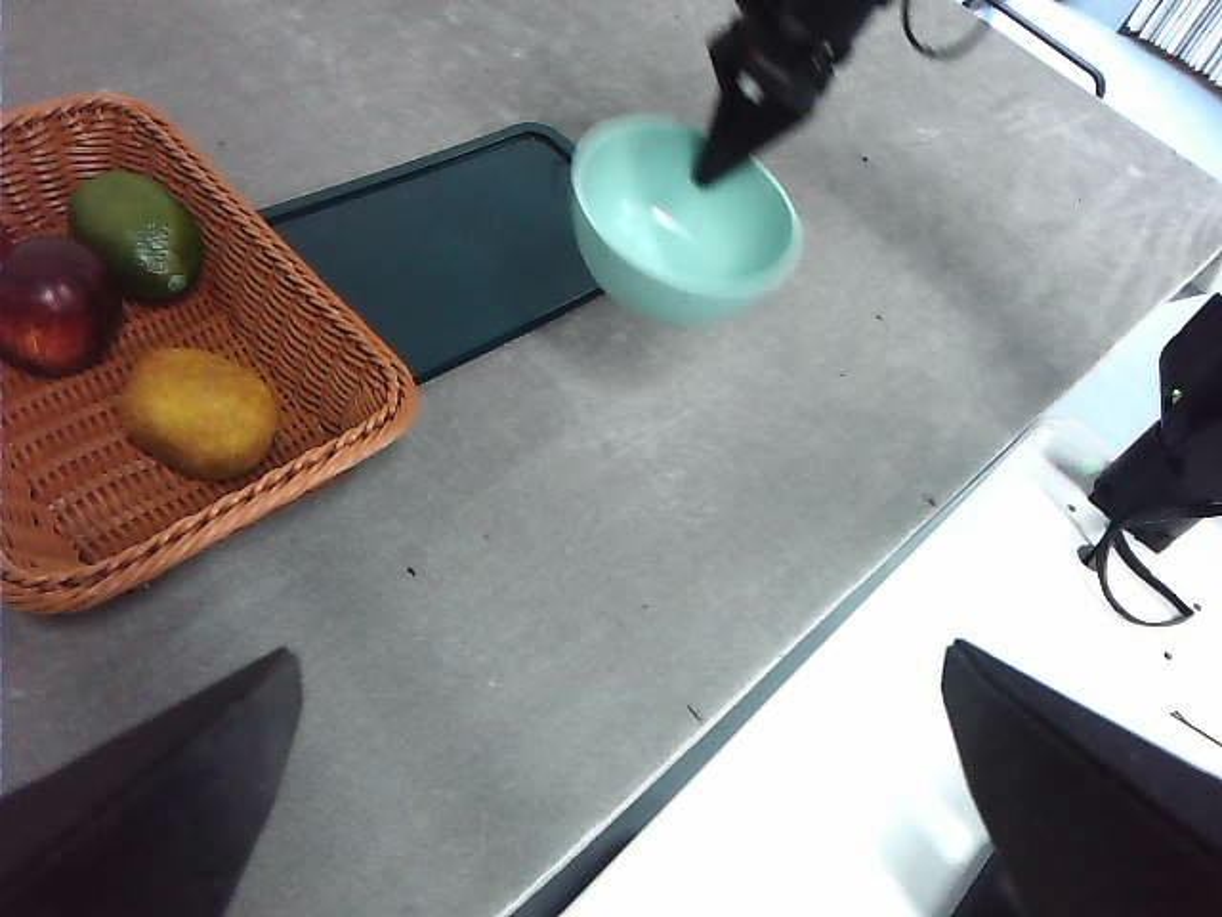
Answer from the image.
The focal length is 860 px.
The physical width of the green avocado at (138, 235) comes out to 49 mm.
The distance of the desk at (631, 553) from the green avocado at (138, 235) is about 304 mm.
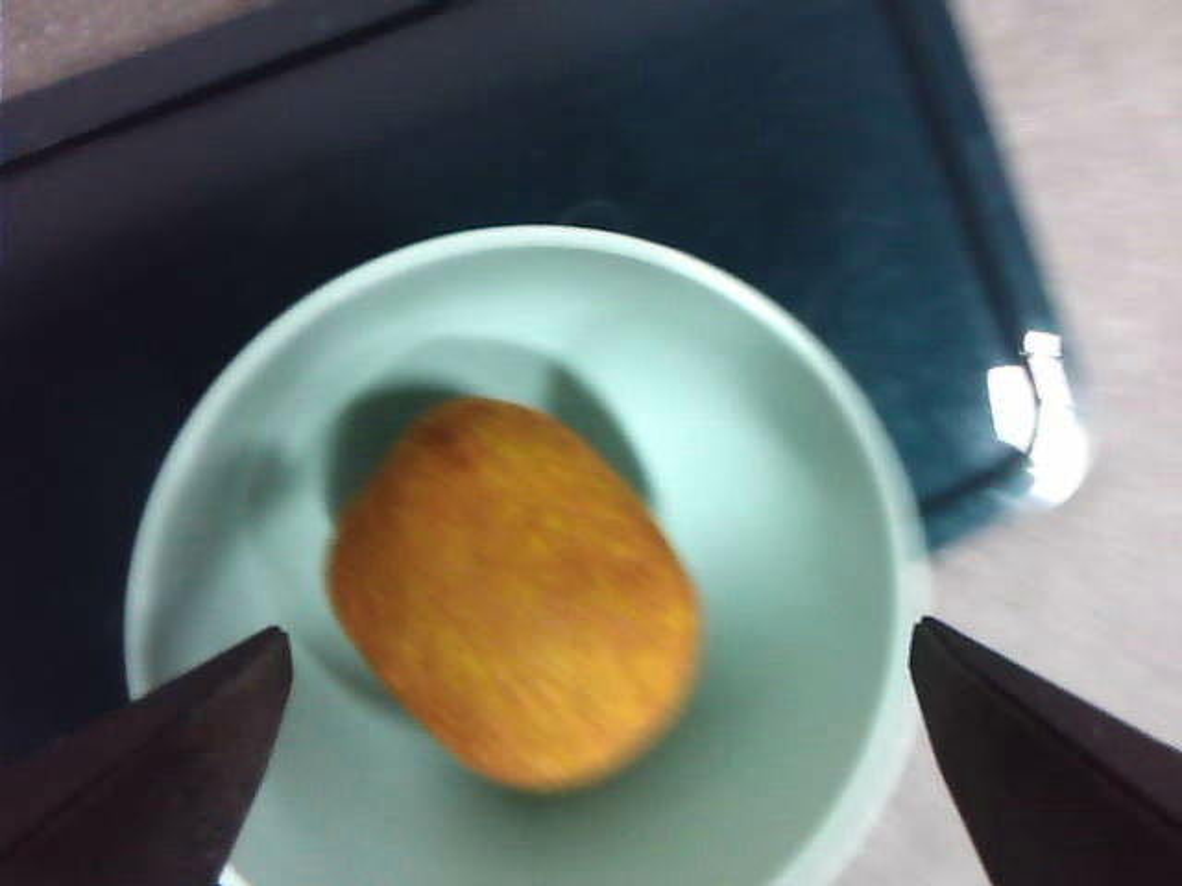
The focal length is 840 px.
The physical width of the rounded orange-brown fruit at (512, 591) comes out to 70 mm.
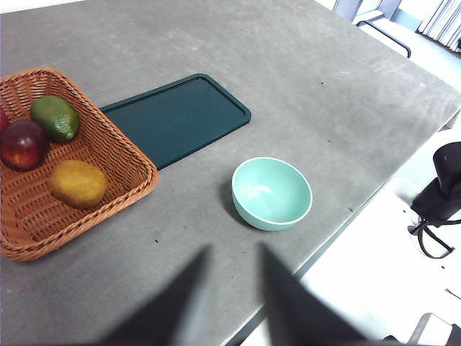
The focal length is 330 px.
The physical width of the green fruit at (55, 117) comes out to 50 mm.
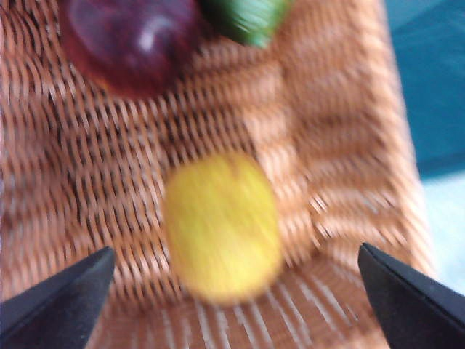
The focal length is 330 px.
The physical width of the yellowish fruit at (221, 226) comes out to 53 mm.
